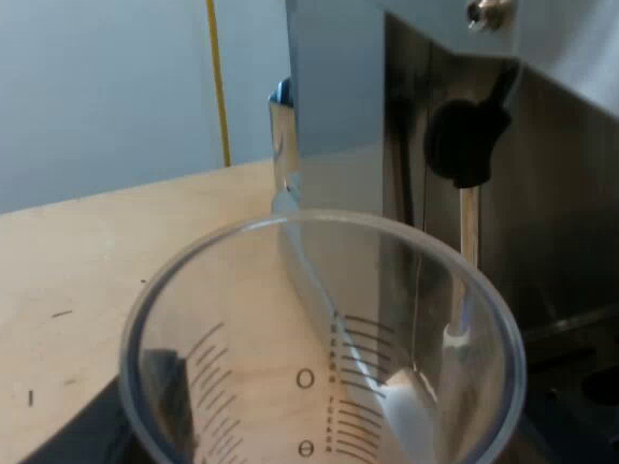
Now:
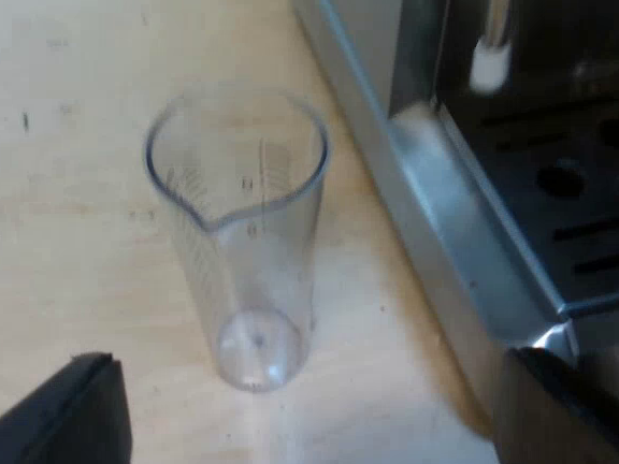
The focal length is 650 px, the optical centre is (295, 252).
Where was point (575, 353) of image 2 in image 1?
out of view
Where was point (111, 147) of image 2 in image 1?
hidden
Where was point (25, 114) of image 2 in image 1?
[30, 391]
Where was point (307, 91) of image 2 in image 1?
[298, 341]
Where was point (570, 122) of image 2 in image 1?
[547, 381]
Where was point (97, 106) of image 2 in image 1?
[99, 375]
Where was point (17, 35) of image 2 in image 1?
[23, 307]
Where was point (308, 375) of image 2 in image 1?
out of view
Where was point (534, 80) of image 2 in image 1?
hidden
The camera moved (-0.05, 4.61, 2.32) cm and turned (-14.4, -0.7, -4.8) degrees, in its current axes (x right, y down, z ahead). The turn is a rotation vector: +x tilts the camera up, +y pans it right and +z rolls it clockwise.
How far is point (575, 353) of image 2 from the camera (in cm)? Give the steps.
In image 1: out of view, so can't triangulate
Depth by eye: about 21.0 cm
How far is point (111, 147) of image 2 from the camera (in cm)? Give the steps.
In image 1: hidden, so can't triangulate
Depth by eye: about 34.4 cm
